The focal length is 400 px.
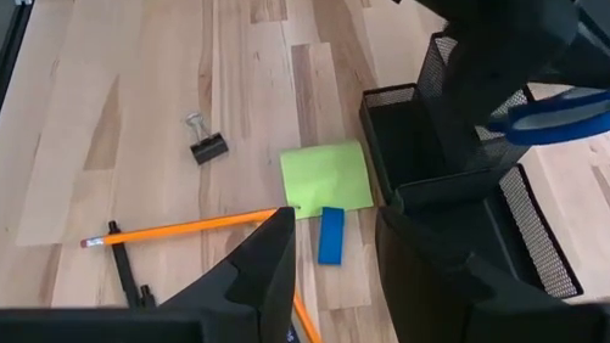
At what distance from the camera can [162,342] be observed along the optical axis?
36 mm

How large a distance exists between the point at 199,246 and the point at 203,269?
2.1 cm

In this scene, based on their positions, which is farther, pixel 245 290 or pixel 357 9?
pixel 357 9

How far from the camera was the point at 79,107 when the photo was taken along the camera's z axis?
16.20 inches

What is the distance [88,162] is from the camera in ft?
1.260

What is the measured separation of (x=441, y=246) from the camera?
0.081 meters

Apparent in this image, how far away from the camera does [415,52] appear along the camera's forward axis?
430mm

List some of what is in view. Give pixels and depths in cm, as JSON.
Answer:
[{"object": "organizer", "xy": [479, 202], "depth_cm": 35.3}]

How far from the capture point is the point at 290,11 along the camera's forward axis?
46.2cm

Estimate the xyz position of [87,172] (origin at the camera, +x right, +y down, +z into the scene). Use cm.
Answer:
(-21.0, 0.0, 37.9)

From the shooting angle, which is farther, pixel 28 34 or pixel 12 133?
pixel 28 34

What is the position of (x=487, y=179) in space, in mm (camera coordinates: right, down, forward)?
(152, 6, 329)

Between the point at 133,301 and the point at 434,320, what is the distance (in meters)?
0.308

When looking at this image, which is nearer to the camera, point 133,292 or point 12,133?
point 133,292

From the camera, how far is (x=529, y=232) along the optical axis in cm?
31.9

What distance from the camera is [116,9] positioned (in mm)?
472

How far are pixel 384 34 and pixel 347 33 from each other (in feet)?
0.135

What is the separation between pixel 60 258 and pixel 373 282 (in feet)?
0.887
